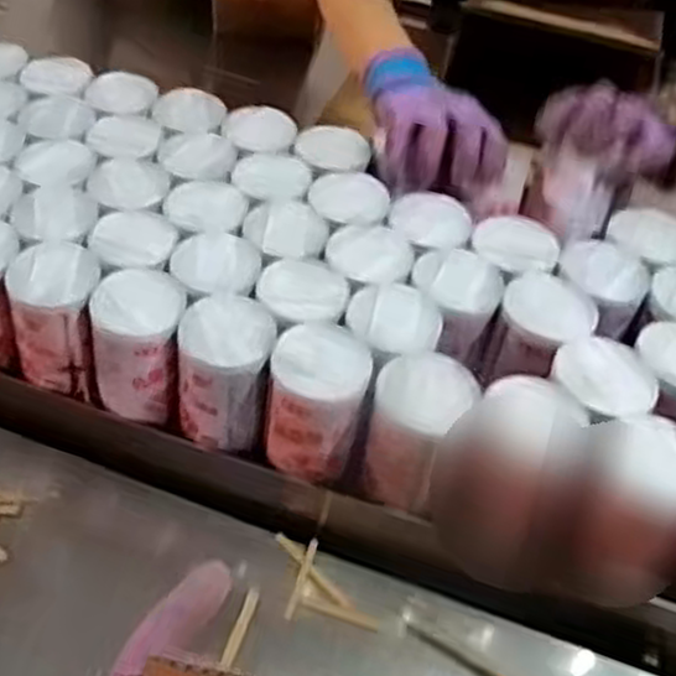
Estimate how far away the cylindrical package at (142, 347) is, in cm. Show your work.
Endpoints: (141, 268), (122, 418)
Physical span ≈ 10.7 cm
Span in the image = √((141 − 122)² + (418 − 268)²) = 151 px
Focal length ≈ 930 px
Distance = focal length × physical span / span in the image = 930 × 10.7 / 151 = 65.9 cm
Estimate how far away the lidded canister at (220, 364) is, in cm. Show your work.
Endpoints: (235, 295), (204, 448)
Physical span ≈ 10.7 cm
Span in the image = √((235 − 204)² + (448 − 295)²) = 156 px
Distance = focal length × physical span / span in the image = 930 × 10.7 / 156 = 63.8 cm
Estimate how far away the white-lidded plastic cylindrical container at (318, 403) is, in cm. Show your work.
Endpoints: (331, 324), (291, 477)
Physical span ≈ 10.5 cm
Span in the image = √((331 − 291)² + (477 − 324)²) = 158 px
Distance = focal length × physical span / span in the image = 930 × 10.5 / 158 = 61.8 cm
